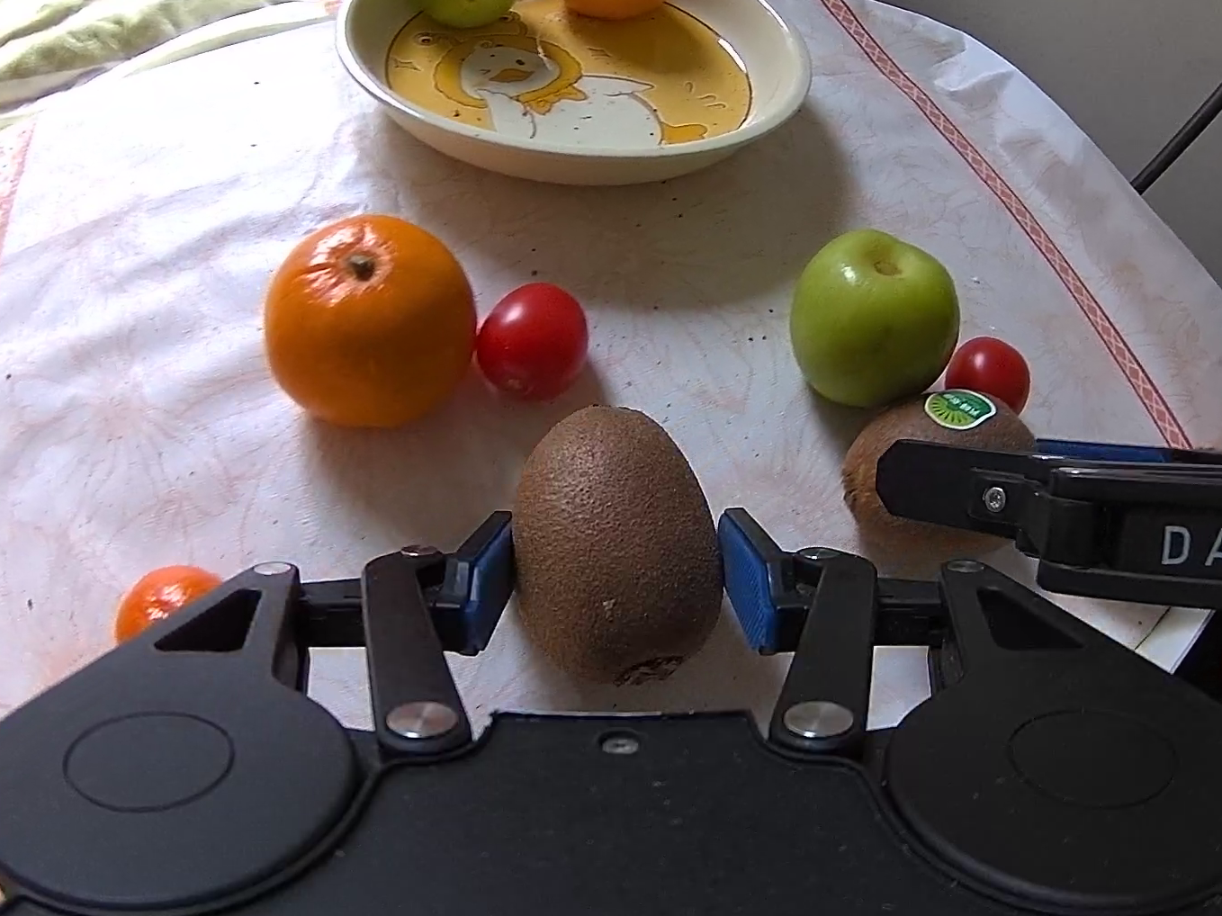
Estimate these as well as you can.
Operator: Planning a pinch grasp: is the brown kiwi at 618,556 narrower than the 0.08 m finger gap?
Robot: Yes.
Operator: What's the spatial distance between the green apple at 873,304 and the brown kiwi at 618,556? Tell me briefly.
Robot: It comes to 0.099 m.
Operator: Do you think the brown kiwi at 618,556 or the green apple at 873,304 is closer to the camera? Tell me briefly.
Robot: The brown kiwi, I think.
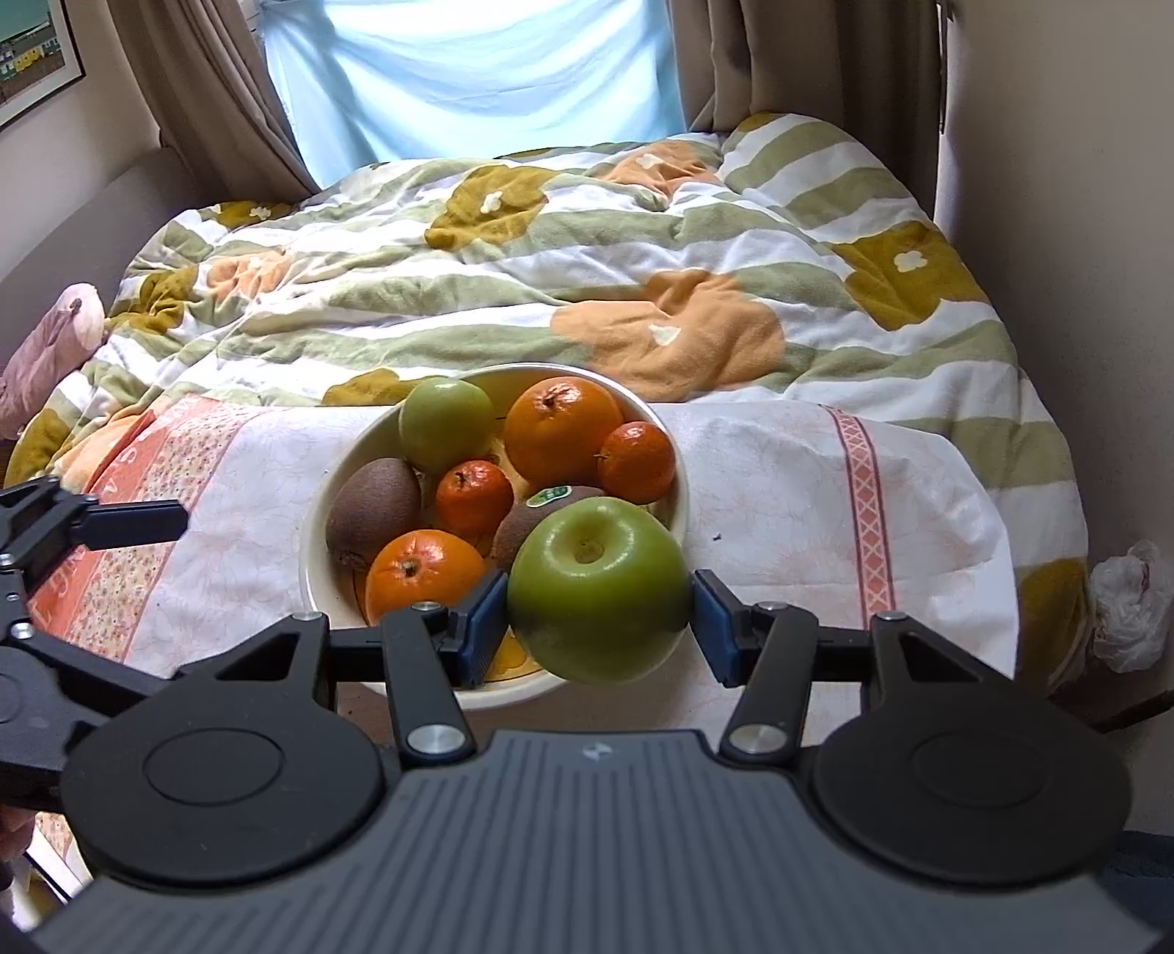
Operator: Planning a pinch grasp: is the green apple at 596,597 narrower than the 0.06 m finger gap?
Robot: Yes.
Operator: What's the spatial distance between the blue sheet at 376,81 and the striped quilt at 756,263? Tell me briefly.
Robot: It comes to 1.264 m.
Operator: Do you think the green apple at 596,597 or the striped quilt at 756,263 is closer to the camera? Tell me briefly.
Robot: The green apple, I think.
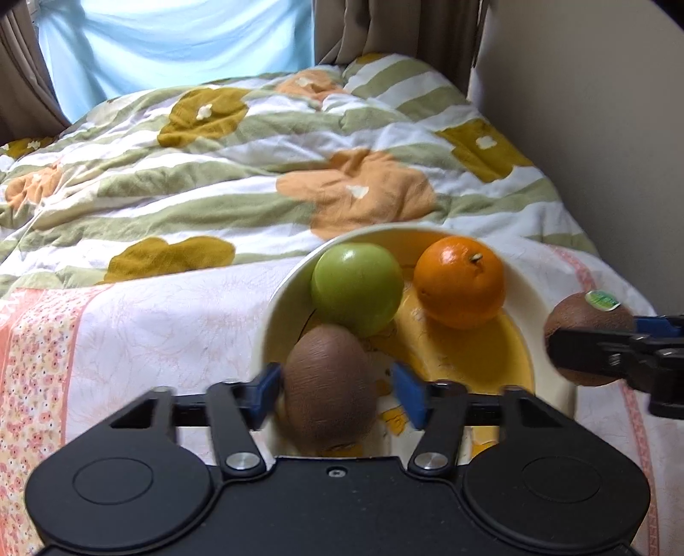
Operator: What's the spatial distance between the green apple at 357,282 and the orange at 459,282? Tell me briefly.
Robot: It comes to 0.059 m.
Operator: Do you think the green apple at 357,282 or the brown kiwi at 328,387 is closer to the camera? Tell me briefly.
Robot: The brown kiwi, I think.
